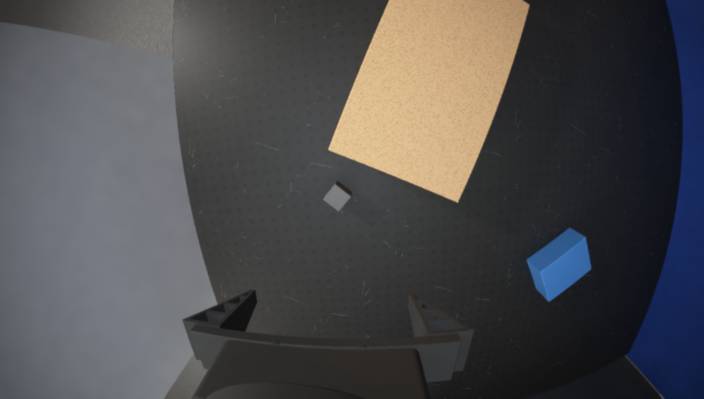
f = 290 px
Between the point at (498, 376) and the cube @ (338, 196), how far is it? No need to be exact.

18 inches

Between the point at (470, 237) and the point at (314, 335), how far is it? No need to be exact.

10 inches

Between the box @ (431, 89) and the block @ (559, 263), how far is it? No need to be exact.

11 inches

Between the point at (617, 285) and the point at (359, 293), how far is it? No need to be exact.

20 inches

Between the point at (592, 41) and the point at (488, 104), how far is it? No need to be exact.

10 inches

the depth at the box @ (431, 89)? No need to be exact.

10 inches

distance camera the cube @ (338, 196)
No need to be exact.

13 inches

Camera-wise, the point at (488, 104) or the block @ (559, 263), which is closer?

the point at (488, 104)

